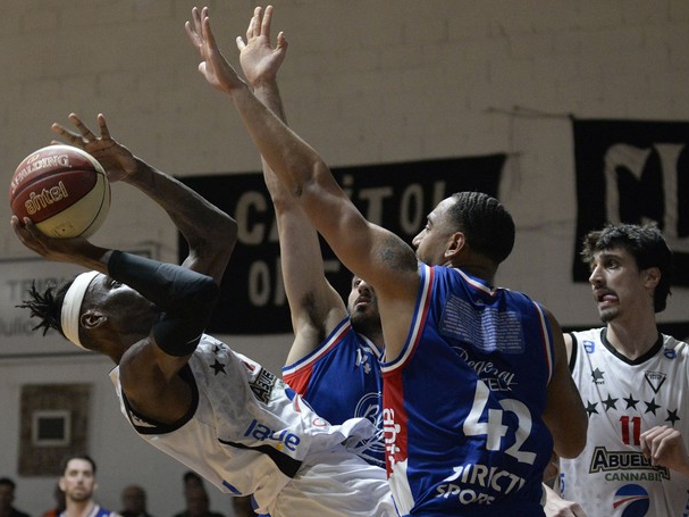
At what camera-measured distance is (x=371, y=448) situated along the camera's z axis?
13.7ft

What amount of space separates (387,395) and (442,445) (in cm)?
24

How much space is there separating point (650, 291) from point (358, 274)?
1.97m

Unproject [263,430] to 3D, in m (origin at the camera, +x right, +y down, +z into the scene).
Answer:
(-0.28, 0.60, 3.85)

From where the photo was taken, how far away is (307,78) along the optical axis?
34.9 ft

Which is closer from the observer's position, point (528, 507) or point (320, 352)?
point (528, 507)

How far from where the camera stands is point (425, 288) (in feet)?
10.8

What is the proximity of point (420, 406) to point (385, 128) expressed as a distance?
23.7 feet

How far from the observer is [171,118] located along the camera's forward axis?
11.1m

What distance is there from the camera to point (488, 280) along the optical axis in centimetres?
353

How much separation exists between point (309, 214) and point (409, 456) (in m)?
0.80

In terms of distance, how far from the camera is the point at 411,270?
3.29 meters

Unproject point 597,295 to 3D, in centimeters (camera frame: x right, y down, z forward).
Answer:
(110, 16, 482)

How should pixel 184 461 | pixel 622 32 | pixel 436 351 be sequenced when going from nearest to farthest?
pixel 436 351
pixel 184 461
pixel 622 32

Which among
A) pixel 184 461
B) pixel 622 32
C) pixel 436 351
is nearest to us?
pixel 436 351

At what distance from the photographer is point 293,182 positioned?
344cm

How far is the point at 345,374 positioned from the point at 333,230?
1283mm

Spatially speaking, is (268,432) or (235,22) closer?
(268,432)

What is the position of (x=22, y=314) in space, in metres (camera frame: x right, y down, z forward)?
(-3.32, 0.57, 11.35)

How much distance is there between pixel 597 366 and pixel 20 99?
844 cm

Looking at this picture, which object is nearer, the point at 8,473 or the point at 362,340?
the point at 362,340

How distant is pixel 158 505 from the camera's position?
1058 cm

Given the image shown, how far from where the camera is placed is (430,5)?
33.8 ft
